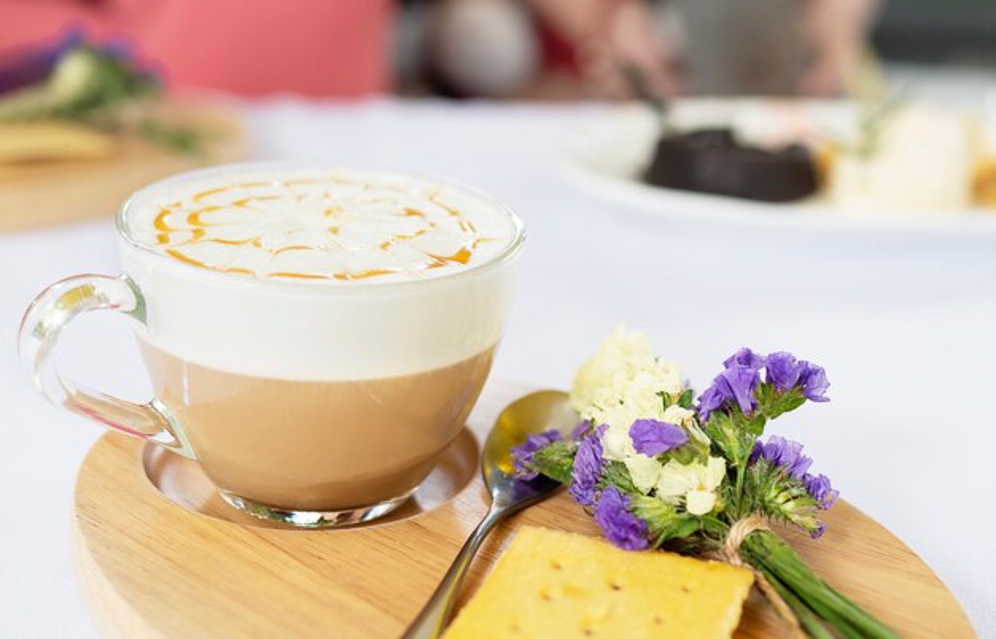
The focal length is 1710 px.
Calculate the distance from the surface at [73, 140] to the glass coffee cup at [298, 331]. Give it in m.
0.361 metres.

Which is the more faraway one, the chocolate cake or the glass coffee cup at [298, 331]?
The chocolate cake.

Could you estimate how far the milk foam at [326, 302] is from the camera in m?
0.391 metres.

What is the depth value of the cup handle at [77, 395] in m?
0.426 metres.

